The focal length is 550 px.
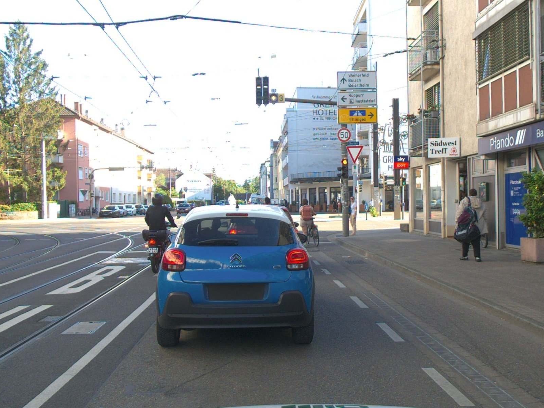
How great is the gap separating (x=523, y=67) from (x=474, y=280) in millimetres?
5440

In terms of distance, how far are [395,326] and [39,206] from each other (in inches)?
2343

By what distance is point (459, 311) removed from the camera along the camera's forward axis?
7550 millimetres

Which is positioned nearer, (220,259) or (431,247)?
(220,259)

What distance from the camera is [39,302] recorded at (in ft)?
28.6

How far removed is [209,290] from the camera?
5.50 m

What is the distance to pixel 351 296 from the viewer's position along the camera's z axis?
357 inches

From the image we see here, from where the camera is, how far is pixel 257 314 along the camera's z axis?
5.52 metres

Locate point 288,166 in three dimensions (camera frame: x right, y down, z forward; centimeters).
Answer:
(231, -489, 7404)

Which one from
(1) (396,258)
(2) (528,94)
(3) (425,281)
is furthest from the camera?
(1) (396,258)

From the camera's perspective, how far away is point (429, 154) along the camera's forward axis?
17.6 meters

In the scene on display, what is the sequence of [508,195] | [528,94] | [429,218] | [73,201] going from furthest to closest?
[73,201] > [429,218] > [508,195] > [528,94]

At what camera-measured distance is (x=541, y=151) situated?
12671 millimetres

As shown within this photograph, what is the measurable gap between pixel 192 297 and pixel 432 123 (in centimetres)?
1528

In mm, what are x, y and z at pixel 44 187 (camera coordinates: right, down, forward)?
(-24381, -1699, 59951)

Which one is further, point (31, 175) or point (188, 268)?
point (31, 175)

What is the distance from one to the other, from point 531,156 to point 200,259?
1044cm

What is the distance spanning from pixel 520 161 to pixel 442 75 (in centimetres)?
533

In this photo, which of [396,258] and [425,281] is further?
[396,258]

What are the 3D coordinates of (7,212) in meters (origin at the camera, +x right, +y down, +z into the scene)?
(-27.47, 0.81, 58.29)

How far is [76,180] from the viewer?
69683 millimetres

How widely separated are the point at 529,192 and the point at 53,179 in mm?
57214

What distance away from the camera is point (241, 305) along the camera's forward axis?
5540 millimetres
